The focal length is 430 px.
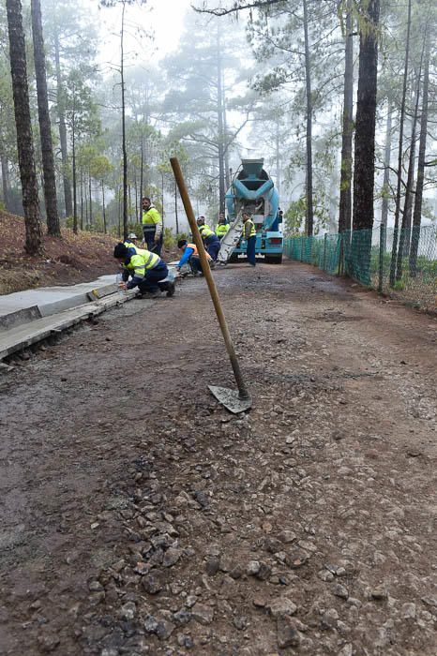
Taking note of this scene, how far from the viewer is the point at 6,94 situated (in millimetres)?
20594

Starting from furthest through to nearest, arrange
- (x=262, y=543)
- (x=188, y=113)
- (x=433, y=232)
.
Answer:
(x=188, y=113) > (x=433, y=232) > (x=262, y=543)

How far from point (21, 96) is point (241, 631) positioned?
1123cm

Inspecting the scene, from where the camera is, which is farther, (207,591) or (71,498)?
(71,498)

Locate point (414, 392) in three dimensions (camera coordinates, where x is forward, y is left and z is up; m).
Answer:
(3.39, -1.54, -0.50)

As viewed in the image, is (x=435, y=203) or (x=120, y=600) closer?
(x=120, y=600)

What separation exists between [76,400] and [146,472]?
4.09ft

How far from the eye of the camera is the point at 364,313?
669 centimetres

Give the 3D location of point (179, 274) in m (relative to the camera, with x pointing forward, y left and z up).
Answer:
(12.33, 1.11, 1.53)

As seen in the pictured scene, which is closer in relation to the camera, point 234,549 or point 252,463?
point 234,549

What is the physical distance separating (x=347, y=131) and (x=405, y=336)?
496 inches

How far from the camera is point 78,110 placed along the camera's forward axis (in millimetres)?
20547

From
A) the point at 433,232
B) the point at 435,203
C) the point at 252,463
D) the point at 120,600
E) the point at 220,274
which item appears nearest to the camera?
the point at 120,600

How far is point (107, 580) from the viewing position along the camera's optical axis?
1.60 m

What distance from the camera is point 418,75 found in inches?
650

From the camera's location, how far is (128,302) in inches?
327

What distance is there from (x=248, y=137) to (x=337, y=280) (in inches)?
2036

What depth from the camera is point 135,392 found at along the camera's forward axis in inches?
134

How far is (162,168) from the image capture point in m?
27.4

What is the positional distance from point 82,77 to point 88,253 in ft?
55.4

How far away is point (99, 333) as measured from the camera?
5.56 meters

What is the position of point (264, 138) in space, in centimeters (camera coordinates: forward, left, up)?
(5453, -584, 2388)

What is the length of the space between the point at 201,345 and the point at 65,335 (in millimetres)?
1867
